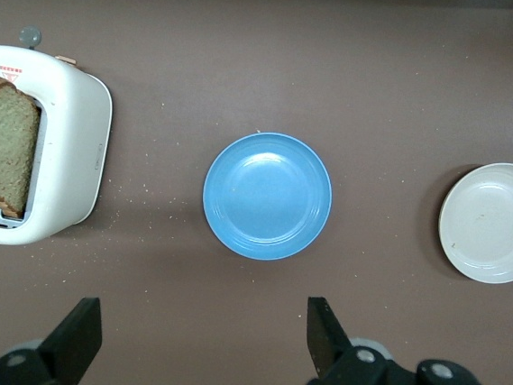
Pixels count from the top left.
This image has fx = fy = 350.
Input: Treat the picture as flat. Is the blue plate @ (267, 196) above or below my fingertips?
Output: The blue plate @ (267, 196) appears above the fingertips in the picture.
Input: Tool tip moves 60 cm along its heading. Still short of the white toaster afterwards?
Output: nope
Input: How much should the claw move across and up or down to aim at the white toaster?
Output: Roughly 16.6 cm left and 12.4 cm up.
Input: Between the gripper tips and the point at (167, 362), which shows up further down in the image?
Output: In the image, the point at (167, 362) appears further down.
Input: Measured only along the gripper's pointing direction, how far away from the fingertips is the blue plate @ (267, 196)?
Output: The blue plate: 39.0 cm.
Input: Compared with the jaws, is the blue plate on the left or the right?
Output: The blue plate? right.
